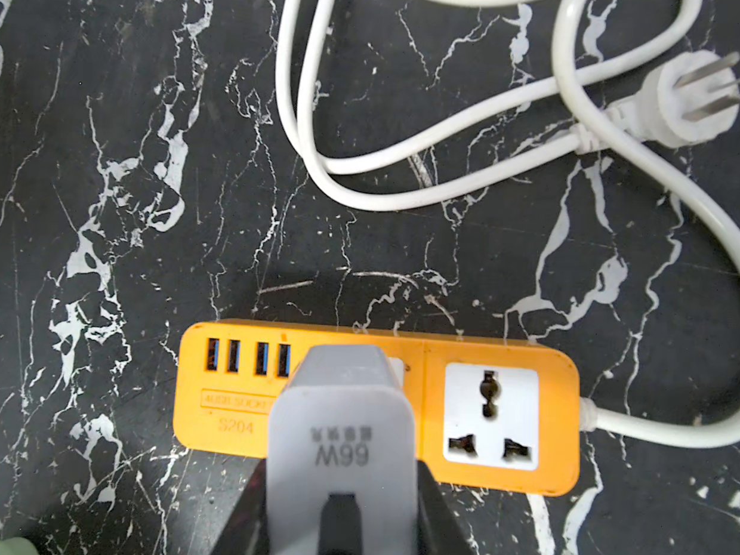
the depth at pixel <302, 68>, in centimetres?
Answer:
Estimated at 20.3 centimetres.
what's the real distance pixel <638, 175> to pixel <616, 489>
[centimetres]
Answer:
That's roughly 12.8 centimetres.
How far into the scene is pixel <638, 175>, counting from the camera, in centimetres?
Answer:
18.8 centimetres from the camera.
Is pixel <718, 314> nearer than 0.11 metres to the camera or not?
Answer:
no
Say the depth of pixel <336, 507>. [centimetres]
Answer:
The depth is 7.1 centimetres.
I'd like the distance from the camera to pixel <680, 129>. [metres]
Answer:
Estimated at 0.164 metres.
